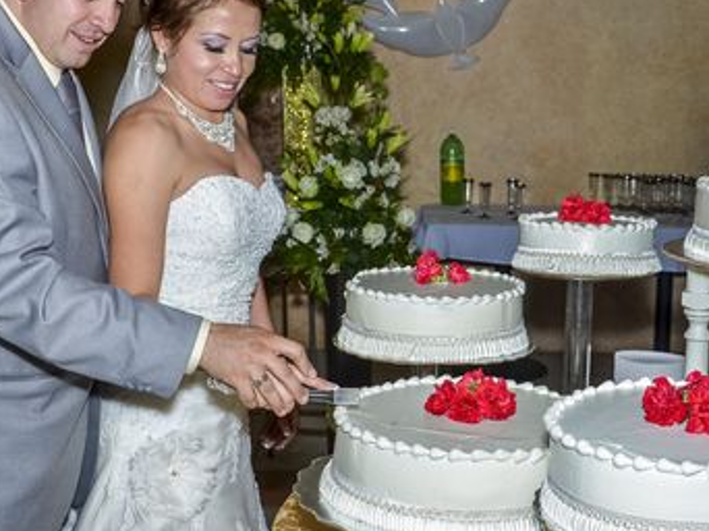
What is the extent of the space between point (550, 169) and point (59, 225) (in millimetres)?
5826

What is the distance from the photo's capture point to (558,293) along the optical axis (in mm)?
7657

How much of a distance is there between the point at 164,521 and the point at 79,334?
706 mm

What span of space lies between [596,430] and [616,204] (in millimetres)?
5016

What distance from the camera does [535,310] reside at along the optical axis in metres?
7.66

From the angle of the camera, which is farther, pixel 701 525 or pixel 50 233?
pixel 50 233

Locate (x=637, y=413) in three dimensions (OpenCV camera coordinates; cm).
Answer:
(44, 23, 170)

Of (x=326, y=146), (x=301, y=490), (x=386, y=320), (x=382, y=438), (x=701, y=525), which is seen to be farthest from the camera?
(x=326, y=146)

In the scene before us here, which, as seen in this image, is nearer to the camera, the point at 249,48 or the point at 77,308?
the point at 77,308

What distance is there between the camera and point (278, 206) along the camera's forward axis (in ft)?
9.84

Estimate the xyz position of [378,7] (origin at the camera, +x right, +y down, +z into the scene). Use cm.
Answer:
(16, -173, 739)

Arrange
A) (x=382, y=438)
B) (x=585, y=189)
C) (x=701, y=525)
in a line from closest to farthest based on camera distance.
1. (x=701, y=525)
2. (x=382, y=438)
3. (x=585, y=189)

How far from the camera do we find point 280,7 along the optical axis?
599cm

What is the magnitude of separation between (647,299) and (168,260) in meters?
5.49

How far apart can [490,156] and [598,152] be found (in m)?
0.75

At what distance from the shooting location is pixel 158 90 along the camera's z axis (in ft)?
9.06

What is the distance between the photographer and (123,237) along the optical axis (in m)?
2.47

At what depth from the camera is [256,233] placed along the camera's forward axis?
2.85 meters

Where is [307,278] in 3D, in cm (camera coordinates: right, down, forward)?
(-24, 7, 582)

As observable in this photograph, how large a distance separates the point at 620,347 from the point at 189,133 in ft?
18.2

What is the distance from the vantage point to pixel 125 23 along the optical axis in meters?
6.74

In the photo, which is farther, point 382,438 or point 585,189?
point 585,189

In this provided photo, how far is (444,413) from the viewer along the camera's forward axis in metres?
2.04
